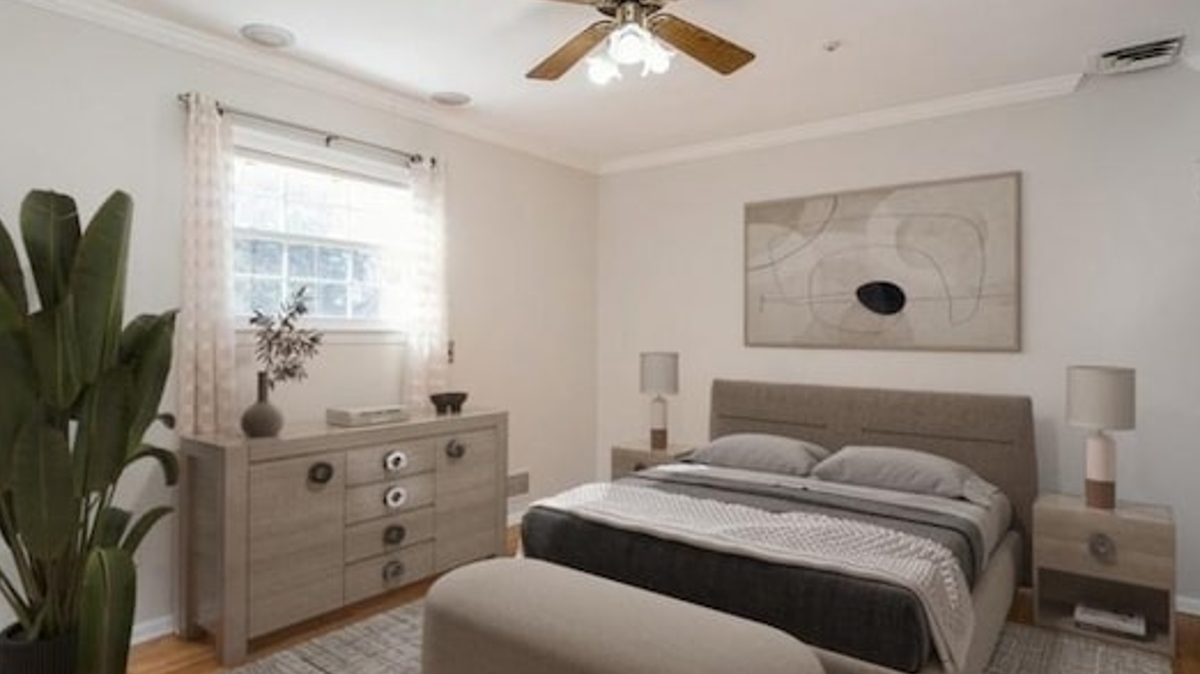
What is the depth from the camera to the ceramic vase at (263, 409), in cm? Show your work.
Edge pixels: (262, 371), (261, 438)
True size parallel to the image plane ≈ 28.5 cm
Apparent size = √((262 − 261)² + (438 − 371)²) = 67 px
Focal length ≈ 680 px
Distance = focal length × true size ÷ apparent size = 680 × 28.5 ÷ 67 = 289.3 cm
